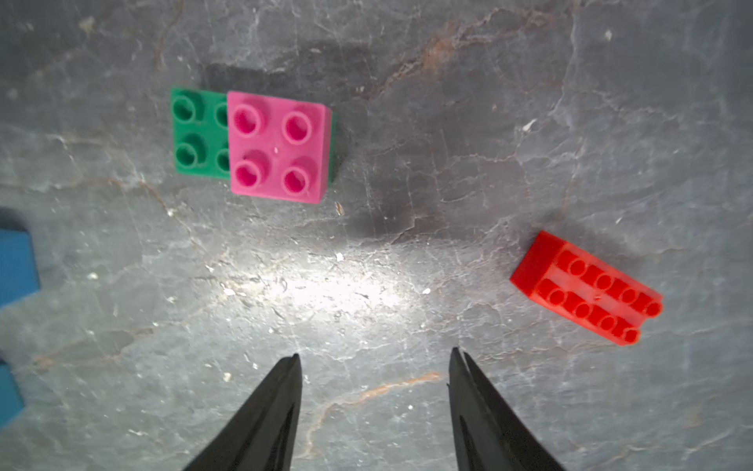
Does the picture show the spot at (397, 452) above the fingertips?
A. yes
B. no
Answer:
B. no
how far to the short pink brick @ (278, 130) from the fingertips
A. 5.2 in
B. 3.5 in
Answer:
B. 3.5 in
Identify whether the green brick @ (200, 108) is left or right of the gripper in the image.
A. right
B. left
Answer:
B. left
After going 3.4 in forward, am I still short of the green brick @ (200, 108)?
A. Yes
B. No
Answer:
B. No
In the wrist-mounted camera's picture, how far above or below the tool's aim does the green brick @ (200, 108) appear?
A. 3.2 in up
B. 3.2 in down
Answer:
A. 3.2 in up
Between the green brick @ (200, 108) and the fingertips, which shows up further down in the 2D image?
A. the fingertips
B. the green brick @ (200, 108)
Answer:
A. the fingertips
